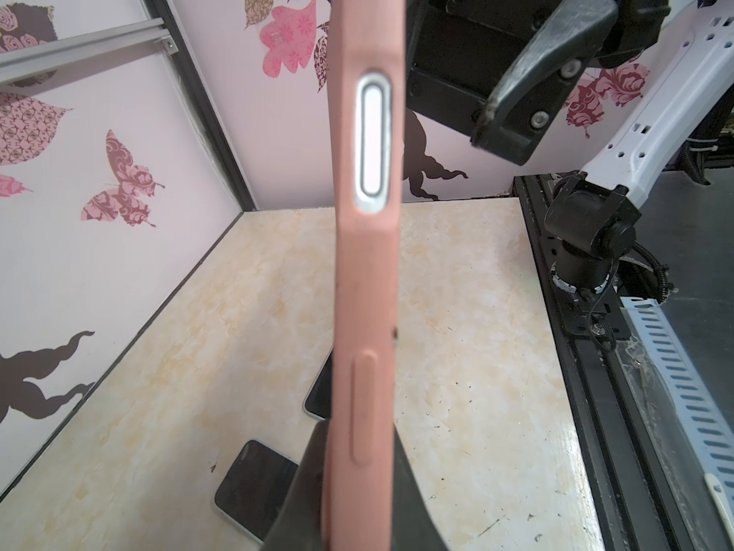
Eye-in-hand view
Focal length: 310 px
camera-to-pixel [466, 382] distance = 16.1 inches
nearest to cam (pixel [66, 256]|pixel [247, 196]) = pixel [66, 256]
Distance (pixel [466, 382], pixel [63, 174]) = 28.4 inches
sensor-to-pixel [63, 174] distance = 19.6 inches
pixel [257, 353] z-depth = 19.6 inches
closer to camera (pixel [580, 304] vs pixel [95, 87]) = pixel [580, 304]
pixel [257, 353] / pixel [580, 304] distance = 18.8 inches
